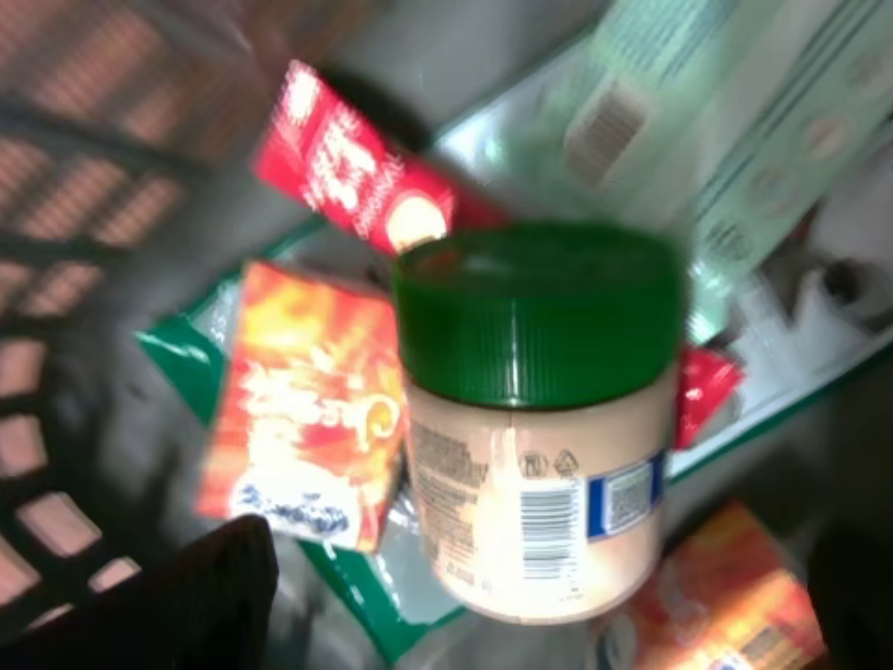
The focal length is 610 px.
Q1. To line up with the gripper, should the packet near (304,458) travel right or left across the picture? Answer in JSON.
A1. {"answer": "right"}

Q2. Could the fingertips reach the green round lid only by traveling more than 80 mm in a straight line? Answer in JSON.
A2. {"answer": false}

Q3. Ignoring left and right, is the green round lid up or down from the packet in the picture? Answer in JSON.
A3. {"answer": "up"}

